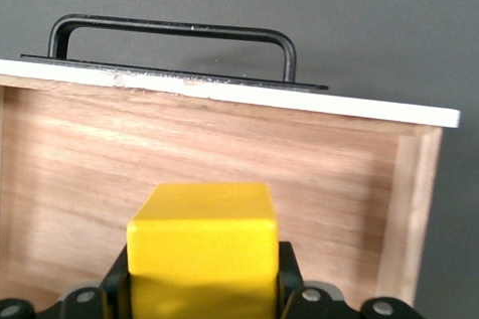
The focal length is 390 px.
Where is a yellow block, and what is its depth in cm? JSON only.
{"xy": [201, 238], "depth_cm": 12.7}
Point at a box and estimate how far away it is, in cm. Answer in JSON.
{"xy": [52, 153], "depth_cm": 29.6}
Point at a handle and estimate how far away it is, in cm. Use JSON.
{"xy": [65, 24], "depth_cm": 25.1}
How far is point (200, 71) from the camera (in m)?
0.389
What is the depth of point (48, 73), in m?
0.221
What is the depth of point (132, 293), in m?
0.132
